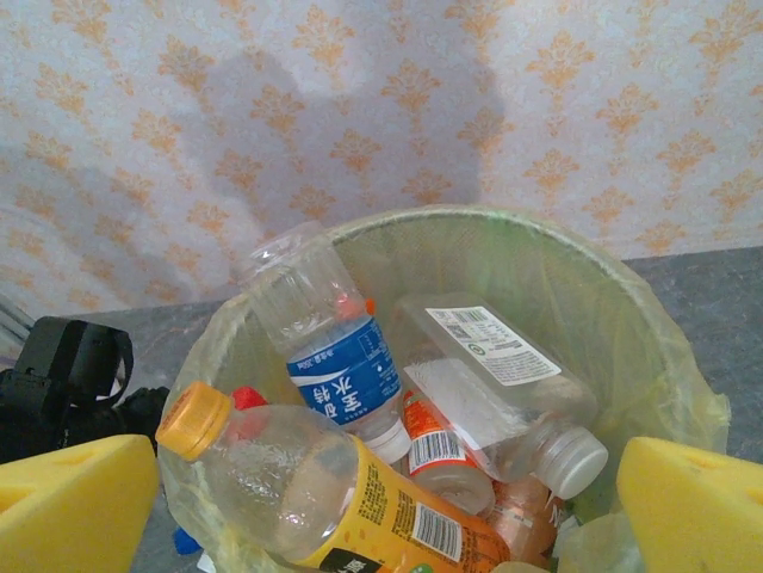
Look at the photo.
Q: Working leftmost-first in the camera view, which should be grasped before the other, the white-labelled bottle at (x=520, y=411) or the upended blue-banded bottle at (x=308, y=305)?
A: the upended blue-banded bottle
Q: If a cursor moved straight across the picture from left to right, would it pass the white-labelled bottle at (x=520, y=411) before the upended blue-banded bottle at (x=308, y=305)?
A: no
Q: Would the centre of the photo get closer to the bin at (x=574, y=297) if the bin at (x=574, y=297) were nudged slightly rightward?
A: no
